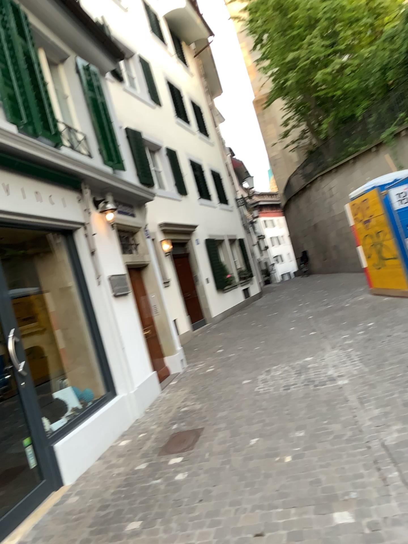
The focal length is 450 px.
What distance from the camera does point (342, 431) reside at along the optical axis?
11.5ft

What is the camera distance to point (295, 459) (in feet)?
10.7

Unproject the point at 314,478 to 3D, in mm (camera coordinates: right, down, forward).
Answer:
(708, 1340, 2920)

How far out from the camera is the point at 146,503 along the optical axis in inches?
125

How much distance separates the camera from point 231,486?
122 inches

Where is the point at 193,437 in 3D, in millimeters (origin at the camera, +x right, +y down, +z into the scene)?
(-106, 1555, 4207)

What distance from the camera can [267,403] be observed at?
4.60m

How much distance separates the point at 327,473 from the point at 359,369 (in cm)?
219

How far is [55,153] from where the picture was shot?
469cm

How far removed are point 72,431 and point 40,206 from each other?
7.28 ft

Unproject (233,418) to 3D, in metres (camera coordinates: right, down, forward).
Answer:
(0.28, 1.45, 4.43)

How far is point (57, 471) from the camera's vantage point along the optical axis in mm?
3842

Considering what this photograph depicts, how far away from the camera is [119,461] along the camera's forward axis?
4.12 metres

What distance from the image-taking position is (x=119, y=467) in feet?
13.0
